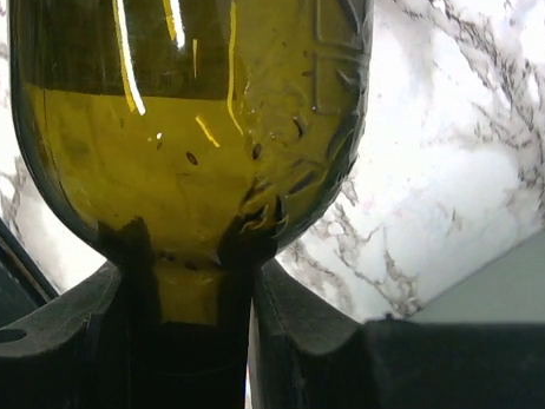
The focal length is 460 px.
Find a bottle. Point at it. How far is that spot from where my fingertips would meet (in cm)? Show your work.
Where the fingertips would meet: pixel (198, 245), depth ≈ 14.9 cm
Bottle: pixel (191, 34), depth ≈ 6.9 cm
Ahead = object depth - fingertip depth = 6.9 - 14.9 = -8.0 cm
Right of the fingertips ≈ 0.2 cm
Down from the fingertips ≈ -4.2 cm
Total distance = √(ahead² + right² + down²) = √((-8.0)² + 0.2² + (-4.2)²) = 9.0 cm
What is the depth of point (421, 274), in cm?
31.1
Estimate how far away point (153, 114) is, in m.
0.072
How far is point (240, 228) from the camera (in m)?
0.081
